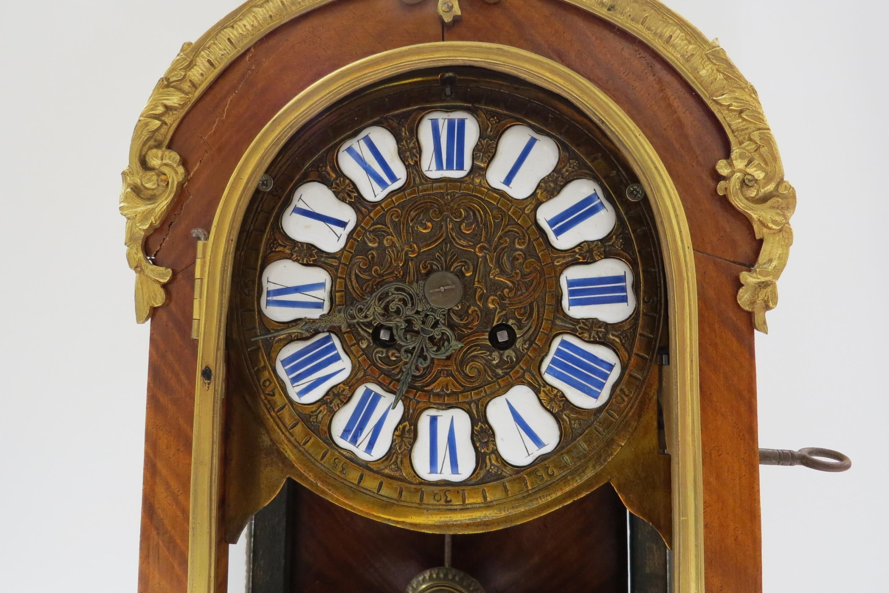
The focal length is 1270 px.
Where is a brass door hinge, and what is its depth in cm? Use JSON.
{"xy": [198, 280], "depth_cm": 56.8}
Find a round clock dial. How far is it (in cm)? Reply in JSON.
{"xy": [446, 299], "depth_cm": 58.9}
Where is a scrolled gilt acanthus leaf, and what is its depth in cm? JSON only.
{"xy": [765, 219], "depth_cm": 55.9}
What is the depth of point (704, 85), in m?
0.566
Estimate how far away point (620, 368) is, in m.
0.589
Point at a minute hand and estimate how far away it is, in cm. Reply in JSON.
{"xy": [362, 311], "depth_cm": 58.6}
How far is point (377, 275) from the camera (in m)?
0.597
